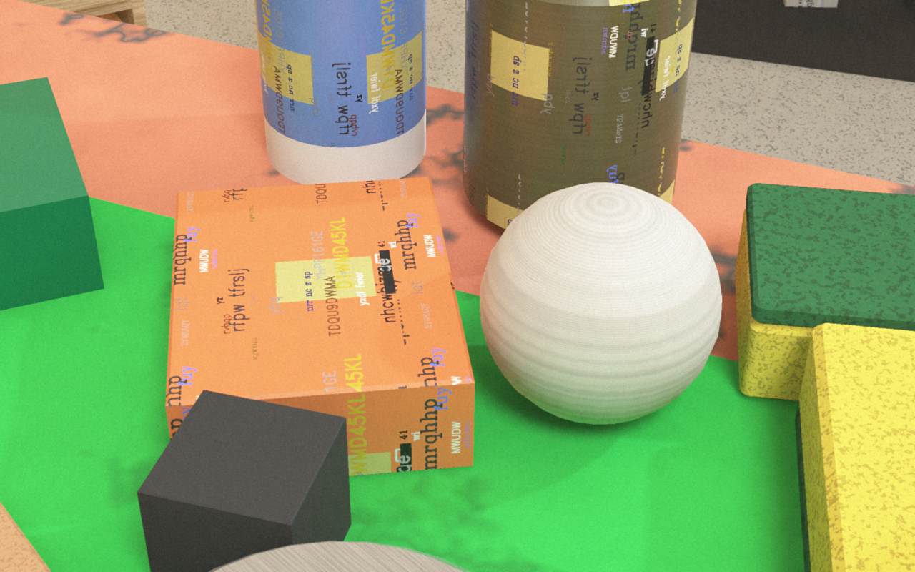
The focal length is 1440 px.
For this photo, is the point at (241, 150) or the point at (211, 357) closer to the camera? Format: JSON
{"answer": "point at (211, 357)"}
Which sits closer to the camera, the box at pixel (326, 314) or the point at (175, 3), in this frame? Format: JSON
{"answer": "box at pixel (326, 314)"}
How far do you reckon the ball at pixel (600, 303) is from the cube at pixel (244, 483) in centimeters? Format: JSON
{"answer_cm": 8.6}
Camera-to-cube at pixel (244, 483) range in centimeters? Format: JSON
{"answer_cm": 28.5}
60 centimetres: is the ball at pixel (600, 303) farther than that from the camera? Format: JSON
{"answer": false}
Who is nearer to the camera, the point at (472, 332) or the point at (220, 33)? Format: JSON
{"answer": "point at (472, 332)"}
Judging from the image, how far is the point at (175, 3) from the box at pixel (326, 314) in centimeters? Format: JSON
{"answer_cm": 195.4}
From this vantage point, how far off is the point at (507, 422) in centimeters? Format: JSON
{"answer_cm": 34.8}
